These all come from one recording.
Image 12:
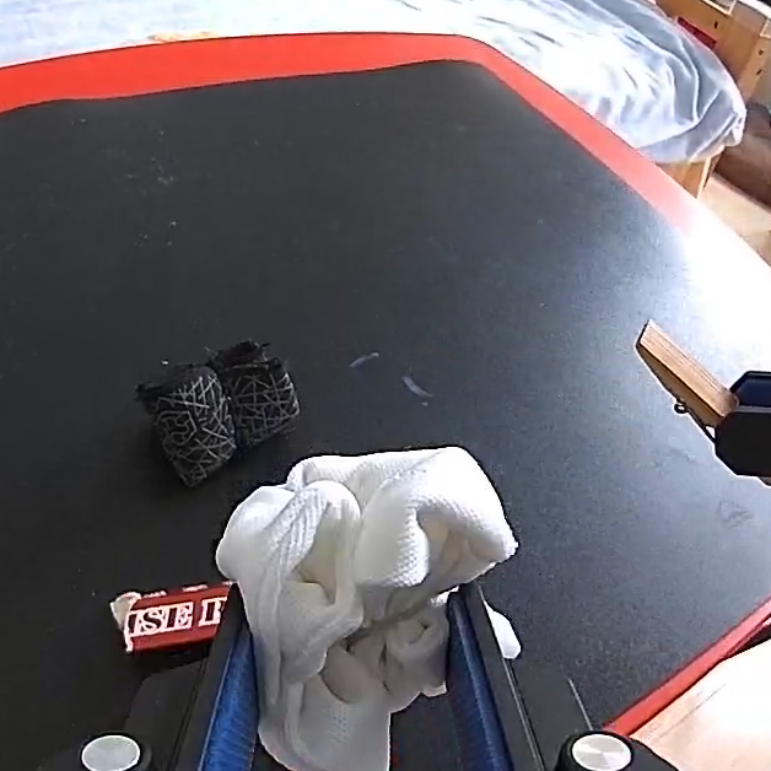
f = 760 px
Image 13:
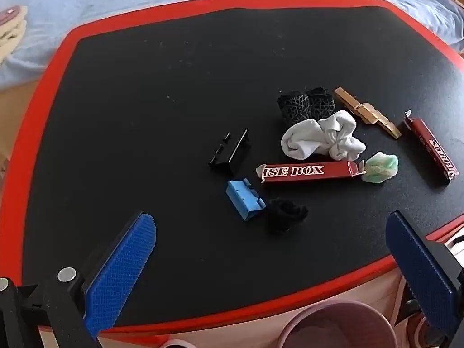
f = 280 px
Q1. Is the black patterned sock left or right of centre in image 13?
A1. right

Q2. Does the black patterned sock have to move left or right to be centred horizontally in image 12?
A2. right

